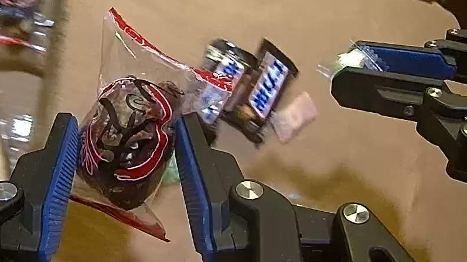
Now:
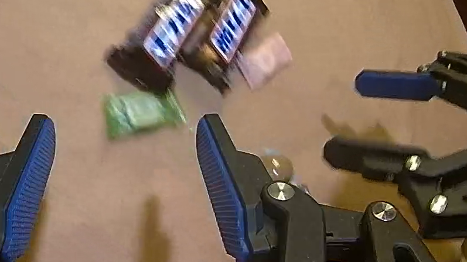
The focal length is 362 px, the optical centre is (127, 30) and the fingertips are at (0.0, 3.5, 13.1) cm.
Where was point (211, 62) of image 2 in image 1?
[248, 120]
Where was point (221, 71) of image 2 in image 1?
[257, 127]
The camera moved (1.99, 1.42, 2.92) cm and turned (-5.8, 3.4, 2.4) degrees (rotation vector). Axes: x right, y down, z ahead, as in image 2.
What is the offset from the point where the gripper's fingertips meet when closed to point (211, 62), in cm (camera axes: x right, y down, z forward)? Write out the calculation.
Match in image 1: (248, 120)
Lens distortion: too large to triangulate
Depth by eye: about 20.9 cm
Right of the camera: about 5.0 cm
Down from the camera: about 1.9 cm
Offset = (right, down, depth) - fingertips = (5.0, 1.9, 20.9) - (0.0, 3.5, 13.1) = (5.0, -1.6, 7.8) cm
Is that point where the fingertips would close? no
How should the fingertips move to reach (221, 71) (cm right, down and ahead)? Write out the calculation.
Match in image 1: (257, 127)
Lens distortion: too large to triangulate
Depth by eye: about 20.9 cm
Right of the camera: about 5.6 cm
Down from the camera: about 2.5 cm
Offset = (right, down, depth) - fingertips = (5.6, 2.5, 20.9) - (0.0, 3.5, 13.1) = (5.6, -1.0, 7.8) cm
Is that point where the fingertips would close? no
